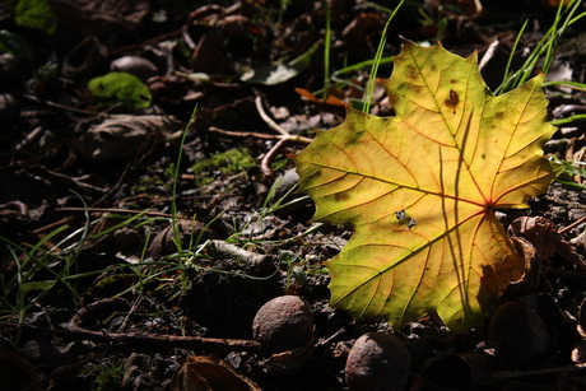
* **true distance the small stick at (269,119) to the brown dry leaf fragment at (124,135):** 7 centimetres
